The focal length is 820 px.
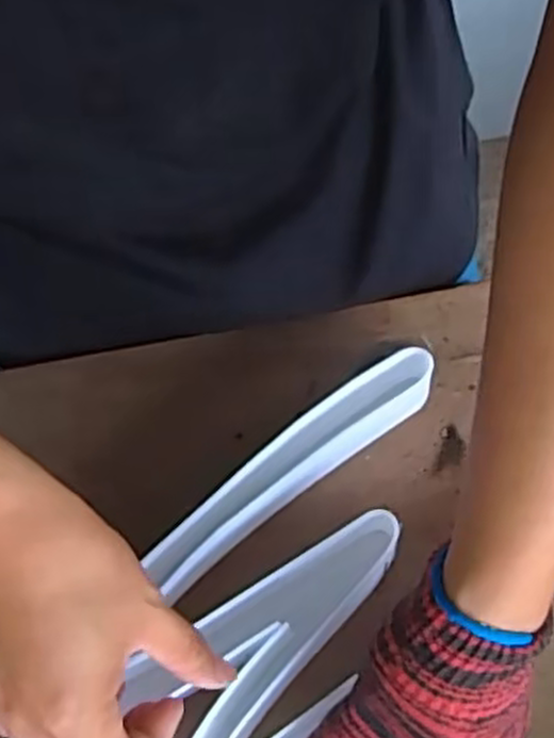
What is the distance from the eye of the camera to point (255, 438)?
512mm

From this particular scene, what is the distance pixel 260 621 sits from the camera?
41.8cm

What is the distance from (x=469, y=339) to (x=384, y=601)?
0.18m

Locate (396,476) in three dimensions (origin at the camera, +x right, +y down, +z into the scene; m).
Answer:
(0.072, 0.065, 0.483)

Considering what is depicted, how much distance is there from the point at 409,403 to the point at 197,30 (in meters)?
0.26

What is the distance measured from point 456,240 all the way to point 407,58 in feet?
0.38

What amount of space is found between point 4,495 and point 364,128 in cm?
26.5

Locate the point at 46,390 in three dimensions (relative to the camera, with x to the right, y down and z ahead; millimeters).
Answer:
(-144, 16, 543)

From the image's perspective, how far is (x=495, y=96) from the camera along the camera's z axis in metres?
0.57

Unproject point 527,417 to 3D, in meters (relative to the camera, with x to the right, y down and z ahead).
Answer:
(0.092, 0.018, 0.294)

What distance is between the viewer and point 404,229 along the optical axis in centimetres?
48.7

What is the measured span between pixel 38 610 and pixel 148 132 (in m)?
0.19

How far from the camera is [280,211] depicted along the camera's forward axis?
17.83 inches

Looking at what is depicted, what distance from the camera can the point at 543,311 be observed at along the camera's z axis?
11.40 inches

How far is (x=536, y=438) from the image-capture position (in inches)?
11.52

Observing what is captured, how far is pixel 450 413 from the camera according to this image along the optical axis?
19.83 inches

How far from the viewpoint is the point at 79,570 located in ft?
1.11

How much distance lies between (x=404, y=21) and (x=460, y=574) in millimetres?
294
